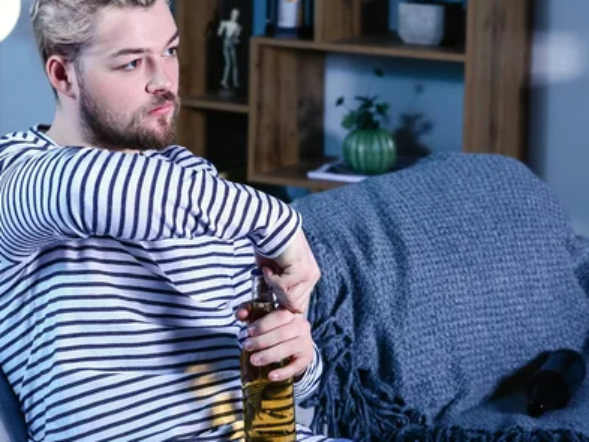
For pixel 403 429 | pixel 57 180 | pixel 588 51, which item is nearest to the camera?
pixel 57 180

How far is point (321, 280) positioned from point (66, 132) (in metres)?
0.58

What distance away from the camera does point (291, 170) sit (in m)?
3.74

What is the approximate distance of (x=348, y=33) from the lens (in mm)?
3632

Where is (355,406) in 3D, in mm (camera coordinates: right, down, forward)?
(90, 273, 2102)

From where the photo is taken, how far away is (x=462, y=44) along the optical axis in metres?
3.56

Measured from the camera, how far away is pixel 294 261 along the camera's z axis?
155cm

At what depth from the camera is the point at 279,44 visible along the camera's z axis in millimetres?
3593

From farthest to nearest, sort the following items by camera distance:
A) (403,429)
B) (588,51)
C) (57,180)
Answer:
(588,51), (403,429), (57,180)

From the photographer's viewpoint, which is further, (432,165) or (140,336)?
(432,165)

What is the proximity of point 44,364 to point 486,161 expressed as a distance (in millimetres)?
1111

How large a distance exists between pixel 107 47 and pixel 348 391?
0.71m

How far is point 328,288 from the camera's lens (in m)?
2.12

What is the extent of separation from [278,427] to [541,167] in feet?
7.05

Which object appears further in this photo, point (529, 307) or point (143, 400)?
point (529, 307)

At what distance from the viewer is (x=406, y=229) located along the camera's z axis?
7.36ft

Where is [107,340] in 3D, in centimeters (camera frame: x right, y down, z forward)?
(-21, 13, 157)

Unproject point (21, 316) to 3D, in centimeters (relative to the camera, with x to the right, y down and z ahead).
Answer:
(-31, 11, 162)

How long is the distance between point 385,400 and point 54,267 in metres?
0.73

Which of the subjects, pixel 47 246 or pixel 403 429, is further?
pixel 403 429

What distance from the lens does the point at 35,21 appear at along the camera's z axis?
5.48 feet

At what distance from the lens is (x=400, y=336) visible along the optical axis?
2.17 meters

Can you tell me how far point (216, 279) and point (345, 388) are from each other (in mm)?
472
